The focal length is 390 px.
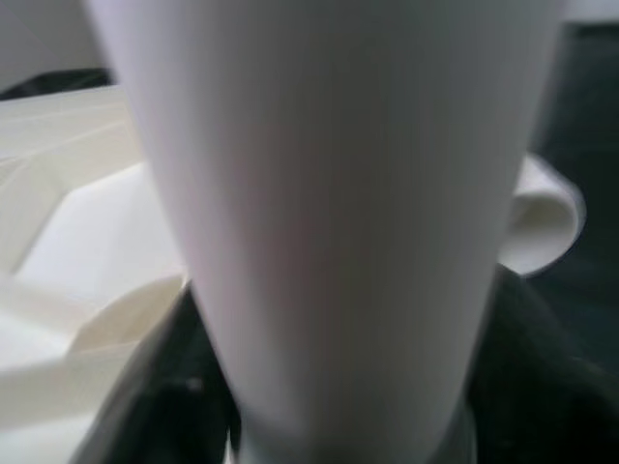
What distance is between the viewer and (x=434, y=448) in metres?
0.062

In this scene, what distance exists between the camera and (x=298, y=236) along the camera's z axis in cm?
5.2

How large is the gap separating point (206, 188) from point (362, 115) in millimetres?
24

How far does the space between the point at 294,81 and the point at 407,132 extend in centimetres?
1.4

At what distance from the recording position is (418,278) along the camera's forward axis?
0.055 m

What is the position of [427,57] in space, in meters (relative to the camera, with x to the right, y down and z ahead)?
(0.013, -0.018, 0.042)

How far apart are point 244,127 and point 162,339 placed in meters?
0.035

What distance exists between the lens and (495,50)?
0.145 feet

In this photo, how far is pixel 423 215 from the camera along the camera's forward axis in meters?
0.051

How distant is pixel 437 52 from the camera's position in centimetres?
4.2

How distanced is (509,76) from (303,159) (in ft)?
0.087

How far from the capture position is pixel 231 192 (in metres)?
0.052

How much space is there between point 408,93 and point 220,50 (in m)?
0.022

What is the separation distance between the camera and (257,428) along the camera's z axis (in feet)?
0.200

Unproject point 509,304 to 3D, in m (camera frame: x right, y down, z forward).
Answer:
(0.032, 0.013, 0.063)

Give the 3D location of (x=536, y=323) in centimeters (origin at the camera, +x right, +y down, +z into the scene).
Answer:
(3.5, 1.5, 6.1)

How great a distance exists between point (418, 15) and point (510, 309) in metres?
0.047

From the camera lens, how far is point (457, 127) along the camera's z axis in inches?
1.84
